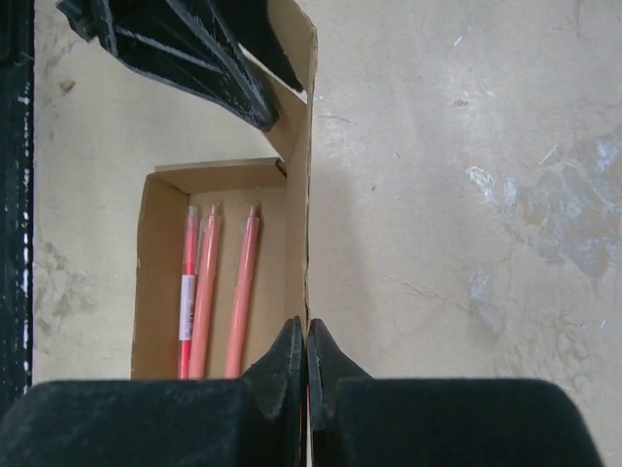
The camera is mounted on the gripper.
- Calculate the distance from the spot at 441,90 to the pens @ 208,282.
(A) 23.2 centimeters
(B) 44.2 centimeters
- A
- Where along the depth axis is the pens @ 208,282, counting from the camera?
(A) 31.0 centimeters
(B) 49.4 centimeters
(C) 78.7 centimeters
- A
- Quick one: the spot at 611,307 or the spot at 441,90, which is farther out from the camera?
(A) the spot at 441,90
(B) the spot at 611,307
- A
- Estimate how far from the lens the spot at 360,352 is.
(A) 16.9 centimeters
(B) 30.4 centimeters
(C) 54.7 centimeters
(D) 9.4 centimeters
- B
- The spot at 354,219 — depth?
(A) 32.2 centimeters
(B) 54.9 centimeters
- A
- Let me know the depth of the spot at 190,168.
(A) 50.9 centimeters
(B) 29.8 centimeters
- B
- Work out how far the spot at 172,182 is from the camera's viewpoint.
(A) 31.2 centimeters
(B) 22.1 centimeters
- A
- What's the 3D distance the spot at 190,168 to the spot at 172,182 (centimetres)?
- 2.3 centimeters
